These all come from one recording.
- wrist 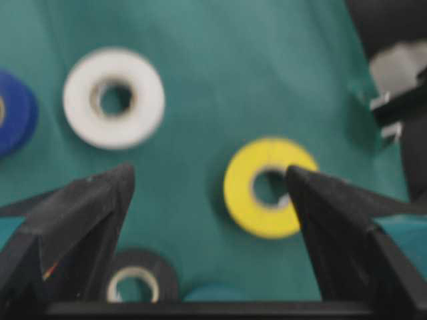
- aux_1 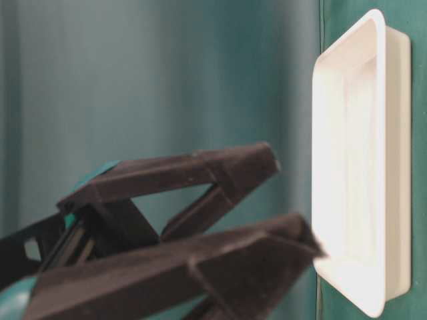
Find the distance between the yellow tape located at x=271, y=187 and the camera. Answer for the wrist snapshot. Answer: 344 millimetres
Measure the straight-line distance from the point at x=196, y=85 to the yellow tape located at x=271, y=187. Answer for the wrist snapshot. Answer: 104 millimetres
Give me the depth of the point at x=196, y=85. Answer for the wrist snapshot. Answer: 353 millimetres
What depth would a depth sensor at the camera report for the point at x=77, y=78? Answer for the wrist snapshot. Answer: 333 millimetres
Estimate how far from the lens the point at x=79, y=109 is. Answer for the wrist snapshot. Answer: 329 millimetres
